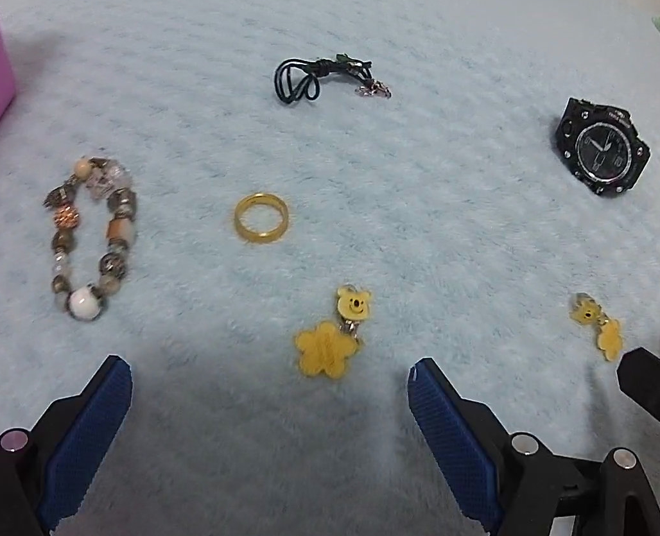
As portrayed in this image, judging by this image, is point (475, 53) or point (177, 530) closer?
point (177, 530)

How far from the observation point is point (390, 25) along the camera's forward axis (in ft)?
0.839

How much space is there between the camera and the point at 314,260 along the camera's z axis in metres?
0.147

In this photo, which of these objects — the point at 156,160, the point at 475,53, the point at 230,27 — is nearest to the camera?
the point at 156,160

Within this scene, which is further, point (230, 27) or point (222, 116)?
point (230, 27)

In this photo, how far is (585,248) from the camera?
17.6 cm

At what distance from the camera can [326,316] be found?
0.137 meters

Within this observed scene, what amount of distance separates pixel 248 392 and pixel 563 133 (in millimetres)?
228

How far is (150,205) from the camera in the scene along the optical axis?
0.149m

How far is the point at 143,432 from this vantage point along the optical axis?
4.21 inches

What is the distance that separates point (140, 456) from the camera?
0.338 ft

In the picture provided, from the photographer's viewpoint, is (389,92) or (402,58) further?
(402,58)

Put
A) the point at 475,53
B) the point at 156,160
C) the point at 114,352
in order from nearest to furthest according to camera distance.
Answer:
the point at 114,352 → the point at 156,160 → the point at 475,53

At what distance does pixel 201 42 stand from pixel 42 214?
15.2 cm

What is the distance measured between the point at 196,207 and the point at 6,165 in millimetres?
116

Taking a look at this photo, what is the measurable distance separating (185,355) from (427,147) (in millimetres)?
148

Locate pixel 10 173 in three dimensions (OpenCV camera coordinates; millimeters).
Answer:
(-160, -48, 147)

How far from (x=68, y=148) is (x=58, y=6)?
23.7 cm

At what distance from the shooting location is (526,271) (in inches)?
6.33

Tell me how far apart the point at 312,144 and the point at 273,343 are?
97 millimetres

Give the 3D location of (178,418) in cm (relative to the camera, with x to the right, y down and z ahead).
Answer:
(-4.6, 4.9, 11.2)

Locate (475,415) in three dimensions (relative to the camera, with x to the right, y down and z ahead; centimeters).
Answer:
(3.7, 3.6, 8.7)

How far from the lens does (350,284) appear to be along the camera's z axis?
14.5 cm
